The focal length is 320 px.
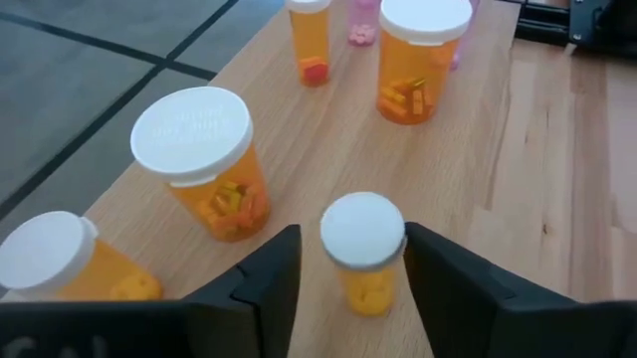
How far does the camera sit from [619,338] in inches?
1.43

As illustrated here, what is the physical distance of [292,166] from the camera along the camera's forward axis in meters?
0.193

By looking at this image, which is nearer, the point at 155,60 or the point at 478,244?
the point at 478,244

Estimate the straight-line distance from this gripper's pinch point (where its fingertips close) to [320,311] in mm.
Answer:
55

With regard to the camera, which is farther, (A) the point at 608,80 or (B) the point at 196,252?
(A) the point at 608,80

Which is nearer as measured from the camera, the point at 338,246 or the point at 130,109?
the point at 338,246

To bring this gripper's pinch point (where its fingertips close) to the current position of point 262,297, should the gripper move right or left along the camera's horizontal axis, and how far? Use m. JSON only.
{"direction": "left", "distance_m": 0.022}

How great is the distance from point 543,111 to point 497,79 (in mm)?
238

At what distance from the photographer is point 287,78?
23.9cm

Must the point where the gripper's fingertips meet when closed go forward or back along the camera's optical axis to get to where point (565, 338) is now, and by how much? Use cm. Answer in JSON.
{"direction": "back", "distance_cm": 6.7}

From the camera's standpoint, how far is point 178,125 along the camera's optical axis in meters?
0.124

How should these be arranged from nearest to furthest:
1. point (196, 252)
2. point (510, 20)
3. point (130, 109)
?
1. point (196, 252)
2. point (510, 20)
3. point (130, 109)

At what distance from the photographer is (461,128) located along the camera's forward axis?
20.3 centimetres

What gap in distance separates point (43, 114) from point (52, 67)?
0.415 metres

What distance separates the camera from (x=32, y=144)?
1.508 m

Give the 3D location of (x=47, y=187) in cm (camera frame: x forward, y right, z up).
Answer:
(136.9, -118.0, -2.3)

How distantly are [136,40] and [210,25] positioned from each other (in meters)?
0.449

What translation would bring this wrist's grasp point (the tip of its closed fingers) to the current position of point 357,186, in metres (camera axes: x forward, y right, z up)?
(0.073, 0.010, 0.017)

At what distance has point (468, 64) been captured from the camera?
237mm

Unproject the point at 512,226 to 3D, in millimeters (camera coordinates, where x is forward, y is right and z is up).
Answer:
(322, 191, -44)

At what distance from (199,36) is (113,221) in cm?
206.3

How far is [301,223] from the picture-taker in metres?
0.171

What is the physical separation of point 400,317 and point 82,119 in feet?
6.325

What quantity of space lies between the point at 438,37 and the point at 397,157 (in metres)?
0.068

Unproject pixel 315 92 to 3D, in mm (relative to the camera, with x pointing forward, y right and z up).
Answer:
(228, -5, 63)

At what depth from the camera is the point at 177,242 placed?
0.551 feet

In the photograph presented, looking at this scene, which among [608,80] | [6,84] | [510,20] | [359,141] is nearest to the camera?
[359,141]
